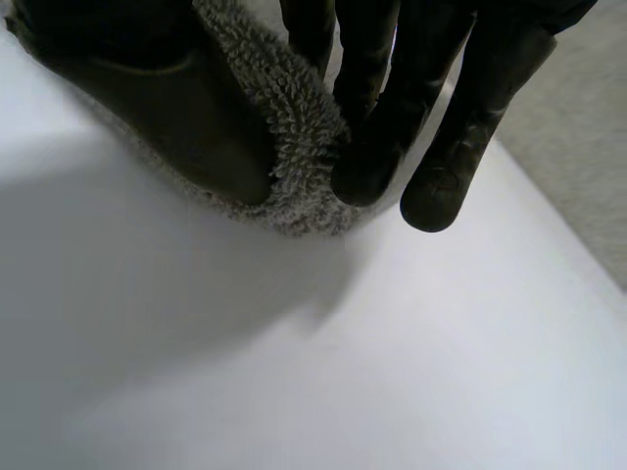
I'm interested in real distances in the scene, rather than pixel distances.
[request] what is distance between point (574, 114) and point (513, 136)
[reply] 7.8 cm
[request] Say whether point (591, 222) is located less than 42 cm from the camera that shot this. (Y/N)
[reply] N
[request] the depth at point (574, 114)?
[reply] 52.0 cm
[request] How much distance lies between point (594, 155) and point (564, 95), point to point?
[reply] 9.1 cm
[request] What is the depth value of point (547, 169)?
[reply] 55.6 cm
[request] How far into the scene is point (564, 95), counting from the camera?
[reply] 52.0 cm
